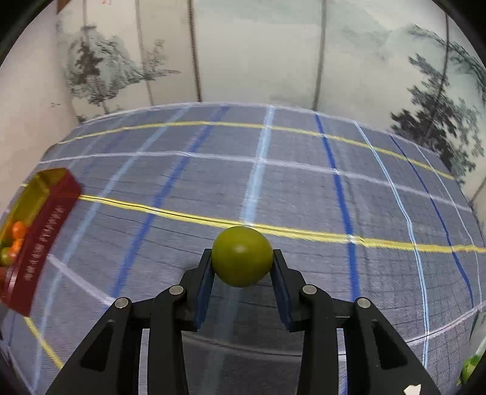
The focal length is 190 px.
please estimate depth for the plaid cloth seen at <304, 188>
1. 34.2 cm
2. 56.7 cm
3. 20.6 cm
3
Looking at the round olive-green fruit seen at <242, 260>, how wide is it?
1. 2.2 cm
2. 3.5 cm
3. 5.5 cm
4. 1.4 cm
2
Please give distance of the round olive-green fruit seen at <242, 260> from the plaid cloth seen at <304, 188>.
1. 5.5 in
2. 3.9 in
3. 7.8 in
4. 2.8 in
1
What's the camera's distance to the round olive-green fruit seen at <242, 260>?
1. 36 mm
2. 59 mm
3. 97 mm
3
